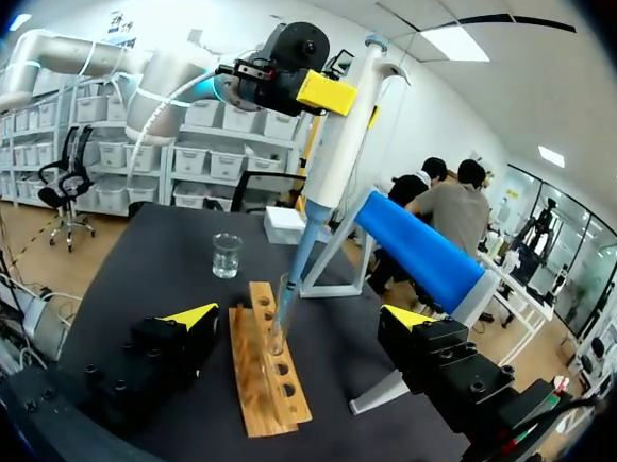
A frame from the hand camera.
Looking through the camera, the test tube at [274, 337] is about 25 centimetres away.
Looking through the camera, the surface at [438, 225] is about 116 centimetres away.
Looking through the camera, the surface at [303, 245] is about 19 centimetres away.
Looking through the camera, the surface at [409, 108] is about 250 centimetres away.
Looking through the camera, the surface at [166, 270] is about 43 centimetres away.
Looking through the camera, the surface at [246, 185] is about 111 centimetres away.
